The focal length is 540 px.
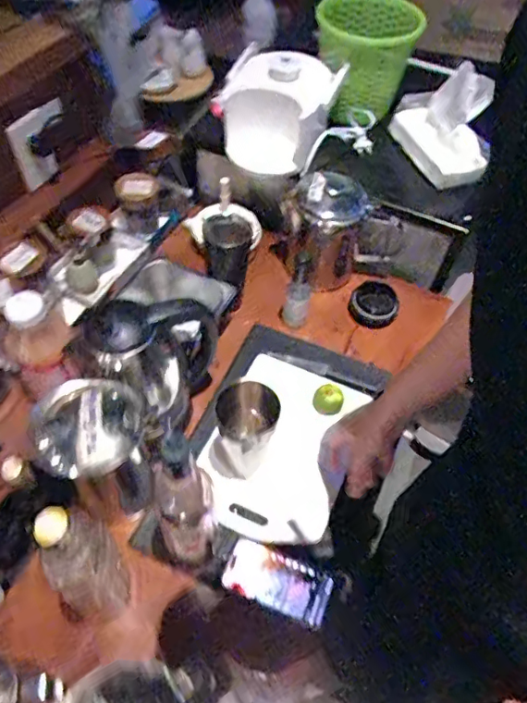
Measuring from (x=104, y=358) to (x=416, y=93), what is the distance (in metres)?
0.791

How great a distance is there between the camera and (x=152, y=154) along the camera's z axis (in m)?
0.984

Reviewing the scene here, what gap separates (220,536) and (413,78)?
90.8 cm

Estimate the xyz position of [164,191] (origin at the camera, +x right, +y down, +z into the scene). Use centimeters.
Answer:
(-19.2, -30.9, 103.2)

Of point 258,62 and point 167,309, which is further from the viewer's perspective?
point 258,62

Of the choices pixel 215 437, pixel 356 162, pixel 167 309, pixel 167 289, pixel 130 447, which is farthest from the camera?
pixel 356 162

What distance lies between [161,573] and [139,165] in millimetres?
689

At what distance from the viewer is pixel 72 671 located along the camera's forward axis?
0.640 metres

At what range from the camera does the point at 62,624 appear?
0.717 m

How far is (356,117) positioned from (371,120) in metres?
0.034

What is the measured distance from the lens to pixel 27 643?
69.7 cm

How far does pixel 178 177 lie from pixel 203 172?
0.062 metres

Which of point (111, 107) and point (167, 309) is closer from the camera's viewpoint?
point (167, 309)

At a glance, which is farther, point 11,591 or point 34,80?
point 34,80

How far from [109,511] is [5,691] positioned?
0.805 feet

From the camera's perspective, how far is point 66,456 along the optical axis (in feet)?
1.976

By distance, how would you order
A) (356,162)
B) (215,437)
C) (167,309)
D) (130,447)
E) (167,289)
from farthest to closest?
1. (356,162)
2. (167,289)
3. (215,437)
4. (167,309)
5. (130,447)

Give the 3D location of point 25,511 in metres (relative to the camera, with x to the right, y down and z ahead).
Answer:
(-0.342, 0.231, 0.769)

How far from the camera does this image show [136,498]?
2.687 feet

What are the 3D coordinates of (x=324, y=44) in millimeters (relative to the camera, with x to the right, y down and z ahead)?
(113, -572, 998)

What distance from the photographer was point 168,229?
105.8 centimetres

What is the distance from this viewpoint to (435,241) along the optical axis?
97.5cm

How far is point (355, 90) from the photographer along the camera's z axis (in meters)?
1.023
